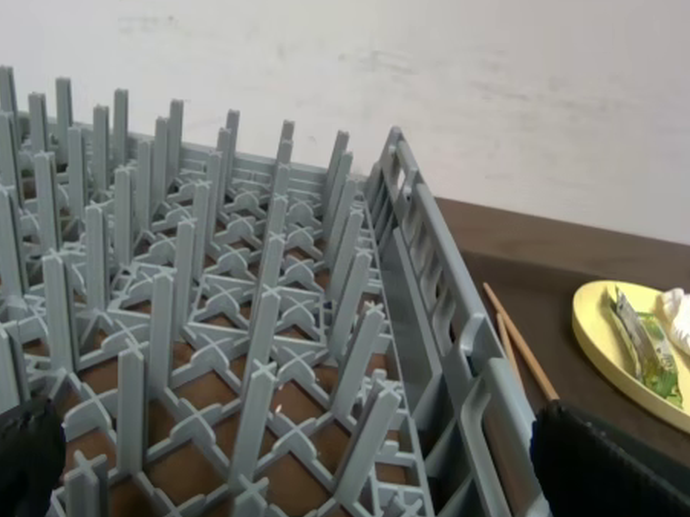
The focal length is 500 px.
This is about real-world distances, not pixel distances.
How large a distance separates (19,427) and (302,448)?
7.74 inches

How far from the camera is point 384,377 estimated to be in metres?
0.321

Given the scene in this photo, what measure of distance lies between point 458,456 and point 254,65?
17.51 inches

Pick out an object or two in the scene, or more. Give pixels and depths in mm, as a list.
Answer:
- plain off-white wall (490, 69): 558 mm

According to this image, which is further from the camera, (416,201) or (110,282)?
(416,201)

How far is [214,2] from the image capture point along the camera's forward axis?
0.497m

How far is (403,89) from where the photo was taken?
0.560 m

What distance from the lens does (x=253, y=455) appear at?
8.70 inches

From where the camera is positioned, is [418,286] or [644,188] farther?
[644,188]

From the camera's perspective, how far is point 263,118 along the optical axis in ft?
1.848

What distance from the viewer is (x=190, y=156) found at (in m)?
0.514

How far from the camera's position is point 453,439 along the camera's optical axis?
0.257 metres

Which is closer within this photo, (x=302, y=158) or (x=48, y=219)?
(x=48, y=219)

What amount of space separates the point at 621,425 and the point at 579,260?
25.0cm

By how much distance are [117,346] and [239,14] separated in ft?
1.246

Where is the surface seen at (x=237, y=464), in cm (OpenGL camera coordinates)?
(-4.9, -9.4, -22.4)

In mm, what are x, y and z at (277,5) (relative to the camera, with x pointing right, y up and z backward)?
(-70, 262, -504)

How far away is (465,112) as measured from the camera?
22.84 inches
